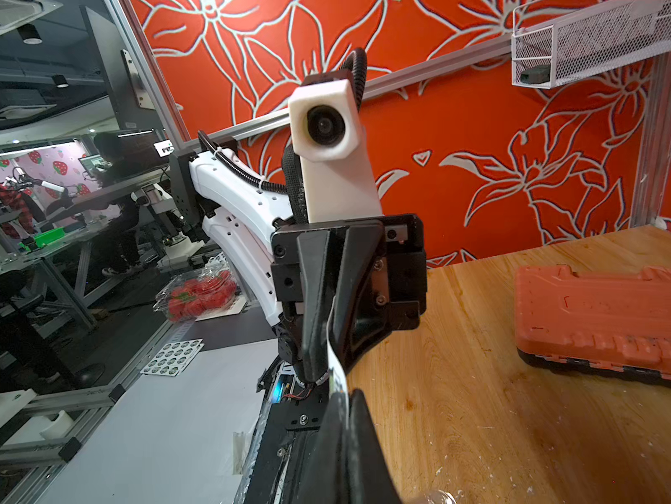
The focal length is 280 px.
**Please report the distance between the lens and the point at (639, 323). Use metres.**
Approximately 0.366 m.

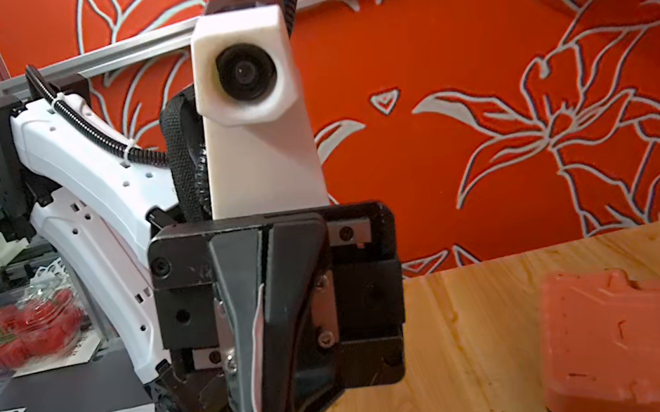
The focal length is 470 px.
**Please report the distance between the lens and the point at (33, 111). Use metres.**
Approximately 0.410 m.

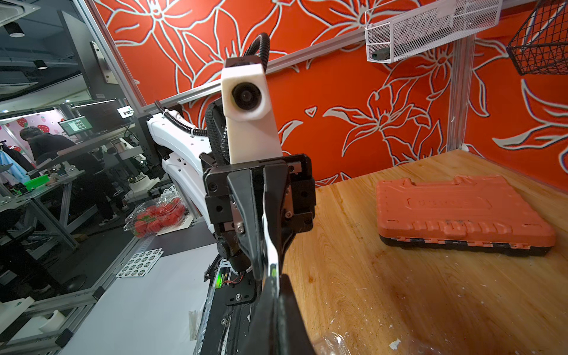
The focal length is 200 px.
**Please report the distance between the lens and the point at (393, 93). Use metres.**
Approximately 0.684 m.

